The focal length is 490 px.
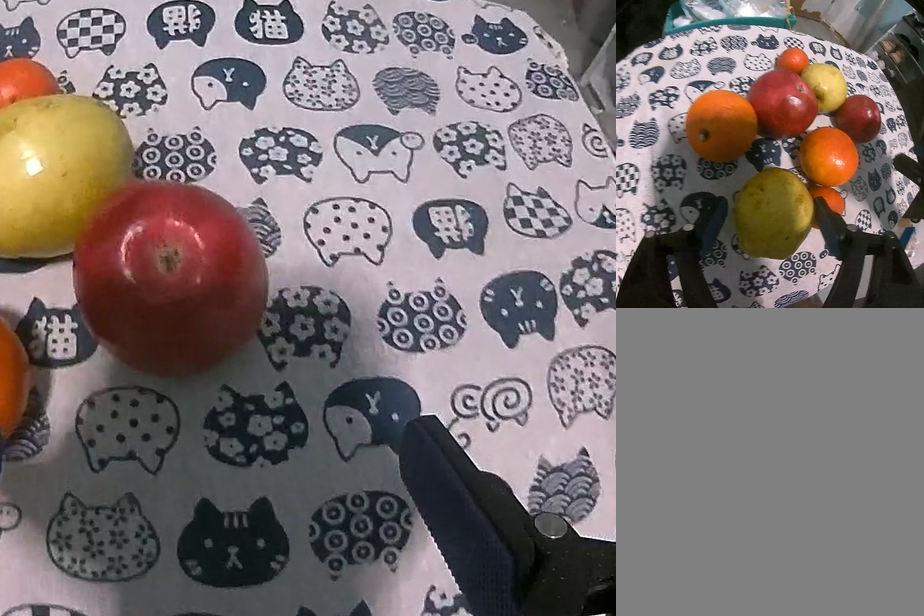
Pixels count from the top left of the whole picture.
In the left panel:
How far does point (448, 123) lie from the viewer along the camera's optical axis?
0.25 m

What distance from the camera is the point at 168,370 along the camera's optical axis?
16.6 cm

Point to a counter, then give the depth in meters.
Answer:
(500, 263), 0.226 meters

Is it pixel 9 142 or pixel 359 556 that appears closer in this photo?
pixel 9 142

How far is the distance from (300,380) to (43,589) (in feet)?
0.43

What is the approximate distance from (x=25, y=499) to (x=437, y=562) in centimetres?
16.5

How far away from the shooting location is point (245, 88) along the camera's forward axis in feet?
0.80

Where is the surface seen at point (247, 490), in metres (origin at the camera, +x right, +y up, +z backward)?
(-0.021, -0.070, -0.180)

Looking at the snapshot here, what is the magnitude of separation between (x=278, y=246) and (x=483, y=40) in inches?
7.89

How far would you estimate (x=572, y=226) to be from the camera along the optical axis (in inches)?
9.02

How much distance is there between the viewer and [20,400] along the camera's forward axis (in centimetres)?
15.0

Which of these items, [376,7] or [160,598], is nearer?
[160,598]

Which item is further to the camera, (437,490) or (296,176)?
(296,176)

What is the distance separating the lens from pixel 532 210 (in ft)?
0.77

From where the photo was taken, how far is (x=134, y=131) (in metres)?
0.23

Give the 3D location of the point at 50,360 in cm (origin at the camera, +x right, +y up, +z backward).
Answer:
(-10.6, -2.3, -18.5)

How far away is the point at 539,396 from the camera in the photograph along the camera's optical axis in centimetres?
20.4

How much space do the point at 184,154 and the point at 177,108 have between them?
0.03 metres
